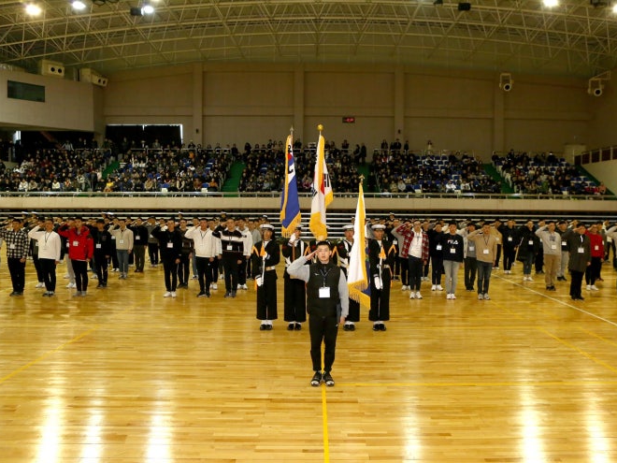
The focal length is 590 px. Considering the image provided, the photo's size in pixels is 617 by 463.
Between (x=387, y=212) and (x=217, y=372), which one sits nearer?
(x=217, y=372)

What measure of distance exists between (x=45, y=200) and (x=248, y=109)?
14015 mm

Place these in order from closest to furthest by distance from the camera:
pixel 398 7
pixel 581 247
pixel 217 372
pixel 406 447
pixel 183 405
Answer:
1. pixel 406 447
2. pixel 183 405
3. pixel 217 372
4. pixel 581 247
5. pixel 398 7

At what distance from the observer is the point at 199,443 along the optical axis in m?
5.06

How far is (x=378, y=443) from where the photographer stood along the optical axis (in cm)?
506

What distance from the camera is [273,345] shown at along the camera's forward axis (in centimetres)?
855

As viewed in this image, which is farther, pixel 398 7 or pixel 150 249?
pixel 398 7

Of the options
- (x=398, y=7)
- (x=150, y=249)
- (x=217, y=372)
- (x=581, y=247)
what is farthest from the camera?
(x=398, y=7)

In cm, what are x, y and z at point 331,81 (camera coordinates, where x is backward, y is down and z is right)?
(-3866, -974, 150)

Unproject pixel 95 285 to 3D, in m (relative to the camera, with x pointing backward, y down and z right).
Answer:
(-15.14, 1.37, -5.37)

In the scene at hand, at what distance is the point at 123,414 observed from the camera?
573 cm

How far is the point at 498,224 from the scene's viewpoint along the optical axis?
745 inches

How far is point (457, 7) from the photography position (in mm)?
27774

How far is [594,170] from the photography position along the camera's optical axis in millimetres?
34937

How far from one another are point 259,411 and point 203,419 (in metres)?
0.55

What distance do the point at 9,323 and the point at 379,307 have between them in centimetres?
623

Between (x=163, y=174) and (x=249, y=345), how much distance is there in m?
26.1

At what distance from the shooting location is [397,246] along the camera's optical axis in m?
14.8

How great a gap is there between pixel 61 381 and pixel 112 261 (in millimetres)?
12344

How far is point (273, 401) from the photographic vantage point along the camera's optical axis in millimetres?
6104

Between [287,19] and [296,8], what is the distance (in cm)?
84

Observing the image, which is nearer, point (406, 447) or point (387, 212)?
point (406, 447)

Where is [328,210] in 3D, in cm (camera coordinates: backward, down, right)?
(-3128, -108, 106)
